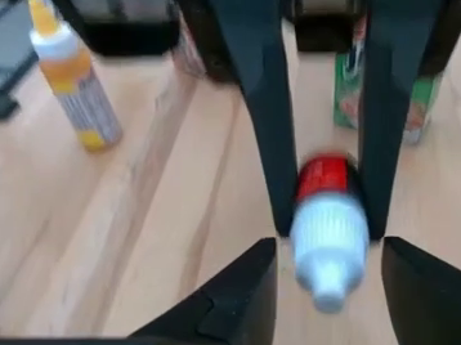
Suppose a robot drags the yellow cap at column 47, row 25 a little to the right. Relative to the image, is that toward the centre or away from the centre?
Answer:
toward the centre
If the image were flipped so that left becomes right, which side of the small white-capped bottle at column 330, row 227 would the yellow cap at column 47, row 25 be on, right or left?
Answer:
right
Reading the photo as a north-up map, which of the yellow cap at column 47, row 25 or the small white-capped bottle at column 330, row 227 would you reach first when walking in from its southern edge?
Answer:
the small white-capped bottle
